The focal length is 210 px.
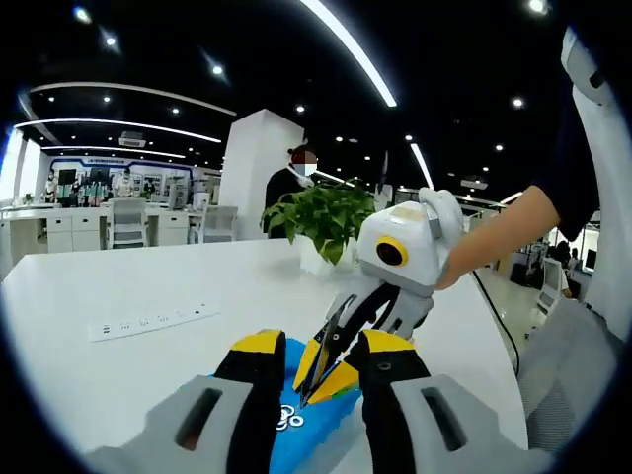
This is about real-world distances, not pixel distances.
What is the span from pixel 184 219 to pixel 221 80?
2253mm

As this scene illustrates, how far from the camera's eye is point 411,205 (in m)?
0.156

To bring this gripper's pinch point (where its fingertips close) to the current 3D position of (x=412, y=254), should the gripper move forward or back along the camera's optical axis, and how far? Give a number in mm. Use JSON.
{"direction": "forward", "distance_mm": 23}

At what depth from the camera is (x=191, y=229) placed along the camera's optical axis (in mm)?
2315

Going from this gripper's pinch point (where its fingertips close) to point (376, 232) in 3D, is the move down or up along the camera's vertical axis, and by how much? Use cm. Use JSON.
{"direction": "up", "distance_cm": 6.2}

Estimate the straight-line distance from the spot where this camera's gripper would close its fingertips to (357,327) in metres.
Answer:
0.067

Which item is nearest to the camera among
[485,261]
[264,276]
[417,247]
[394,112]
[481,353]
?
[417,247]

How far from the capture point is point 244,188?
122.27 inches

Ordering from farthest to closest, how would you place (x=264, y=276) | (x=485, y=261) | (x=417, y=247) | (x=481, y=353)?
(x=264, y=276)
(x=481, y=353)
(x=485, y=261)
(x=417, y=247)

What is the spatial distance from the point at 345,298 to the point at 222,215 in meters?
2.589

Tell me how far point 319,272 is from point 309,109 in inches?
140.92

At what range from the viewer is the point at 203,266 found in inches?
23.72

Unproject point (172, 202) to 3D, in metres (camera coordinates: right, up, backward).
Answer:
(-2.246, 0.526, -2.551)

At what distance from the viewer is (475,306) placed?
50.2cm

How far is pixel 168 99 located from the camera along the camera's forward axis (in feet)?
7.814

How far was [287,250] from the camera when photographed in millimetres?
1036

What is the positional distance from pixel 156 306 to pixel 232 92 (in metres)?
3.694

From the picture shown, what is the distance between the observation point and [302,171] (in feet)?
5.132

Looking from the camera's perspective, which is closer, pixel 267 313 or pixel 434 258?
pixel 434 258

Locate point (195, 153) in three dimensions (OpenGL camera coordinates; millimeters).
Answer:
(-3548, 2377, -4778)

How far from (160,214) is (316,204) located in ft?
7.218

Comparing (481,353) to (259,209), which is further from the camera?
(259,209)

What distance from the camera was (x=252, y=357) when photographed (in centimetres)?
7.5

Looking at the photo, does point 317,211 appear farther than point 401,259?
Yes

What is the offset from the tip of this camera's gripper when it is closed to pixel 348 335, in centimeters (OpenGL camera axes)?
(2.0, -2.5, -4.8)

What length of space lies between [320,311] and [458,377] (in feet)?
1.045

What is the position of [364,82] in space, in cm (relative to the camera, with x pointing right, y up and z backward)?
(66.1, 231.5, -243.0)
